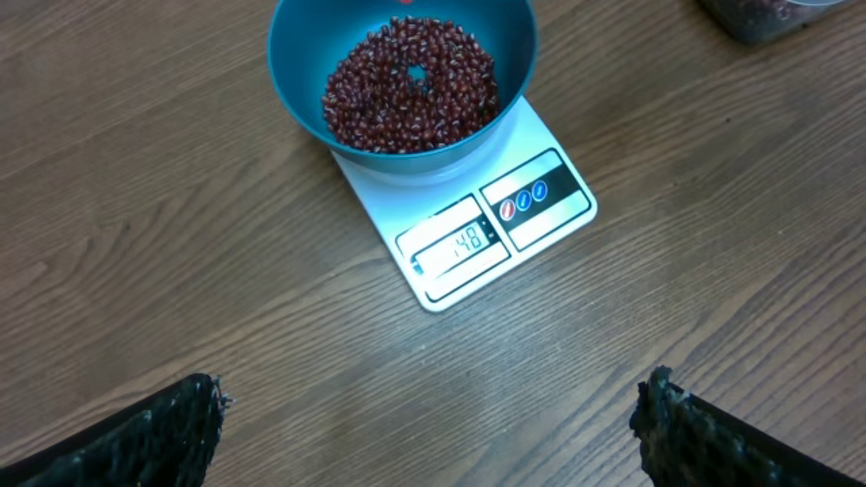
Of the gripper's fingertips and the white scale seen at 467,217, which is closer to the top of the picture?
the white scale seen at 467,217
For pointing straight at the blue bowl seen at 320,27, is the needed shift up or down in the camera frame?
up
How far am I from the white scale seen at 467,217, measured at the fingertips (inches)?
about 9.3 in
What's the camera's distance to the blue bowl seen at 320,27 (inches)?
about 12.3 in
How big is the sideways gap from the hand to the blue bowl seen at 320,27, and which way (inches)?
3.2 in to the left
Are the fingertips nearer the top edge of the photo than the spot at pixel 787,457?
yes
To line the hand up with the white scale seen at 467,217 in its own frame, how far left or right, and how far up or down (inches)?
1.0 in to the right, then 2.1 in down
